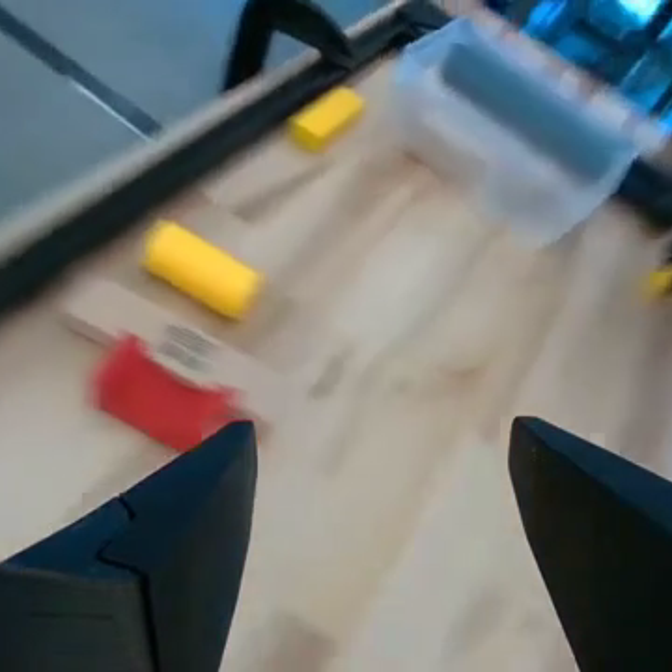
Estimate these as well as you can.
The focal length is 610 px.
Input: If you cut the picture in two and binned the half with the yellow cylinder at (185, 262), which half, left or right, did you bin?
Output: left
Input: To bring the red block at (174, 409) to the middle of the view, should the image content be dragged right or left?
Output: right
Input: If the gripper ignored the item closer to the image's top edge, which of the yellow block at (327, 118) or the yellow cylinder at (185, 262) would it pick?
Output: the yellow cylinder
Input: If the yellow cylinder at (185, 262) were spun around to face directly away from the yellow block at (327, 118), which side of the picture would it be facing, right or left?
Output: left
Input: A scan reads the image's pixels row by row starting from the top. Which does it reach first, the red block at (174, 409) or the yellow cylinder at (185, 262)?
Output: the yellow cylinder
Input: If the image were flipped left-to-right, on which side of the yellow block at (327, 118) would the red block at (174, 409) be, right or left?
Output: right
